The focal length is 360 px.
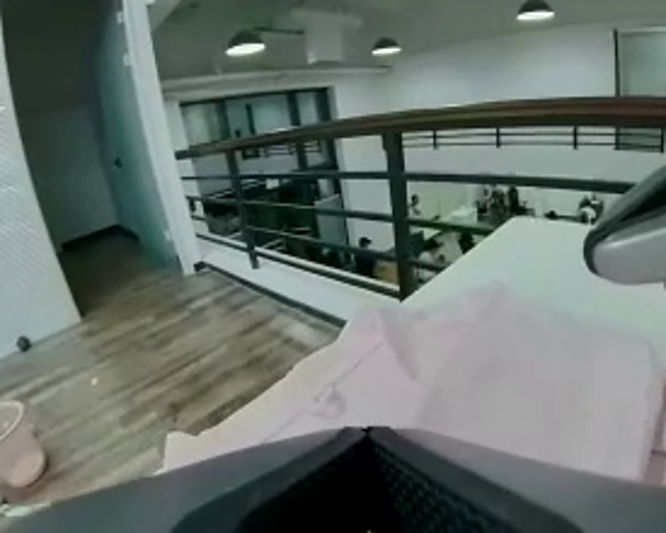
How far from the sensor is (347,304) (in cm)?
187.0

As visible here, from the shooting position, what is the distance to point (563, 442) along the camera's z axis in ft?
0.654

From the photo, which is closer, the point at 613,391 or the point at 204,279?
the point at 613,391

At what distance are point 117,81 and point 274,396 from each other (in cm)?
328.7

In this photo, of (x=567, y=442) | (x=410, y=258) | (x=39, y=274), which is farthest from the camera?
(x=39, y=274)

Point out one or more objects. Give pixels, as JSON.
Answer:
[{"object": "small pink bucket", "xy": [6, 446]}]

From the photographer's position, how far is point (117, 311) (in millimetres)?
2458

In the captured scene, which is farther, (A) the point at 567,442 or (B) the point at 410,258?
(B) the point at 410,258

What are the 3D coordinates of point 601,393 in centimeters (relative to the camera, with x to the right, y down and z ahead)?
(19.8, 9.7, 22.2)

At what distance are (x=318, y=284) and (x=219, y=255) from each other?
116.5 centimetres

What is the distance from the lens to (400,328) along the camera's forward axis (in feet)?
1.162

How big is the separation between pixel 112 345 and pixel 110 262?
1951mm

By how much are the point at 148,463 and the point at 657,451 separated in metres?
1.476

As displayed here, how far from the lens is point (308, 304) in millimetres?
1970

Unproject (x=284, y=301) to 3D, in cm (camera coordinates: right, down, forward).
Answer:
(-28.7, 20.7, 214.5)

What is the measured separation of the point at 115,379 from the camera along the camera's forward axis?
1.705 m

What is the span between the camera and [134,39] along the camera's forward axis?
2.260 meters

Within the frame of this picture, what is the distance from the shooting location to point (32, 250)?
2.139 metres
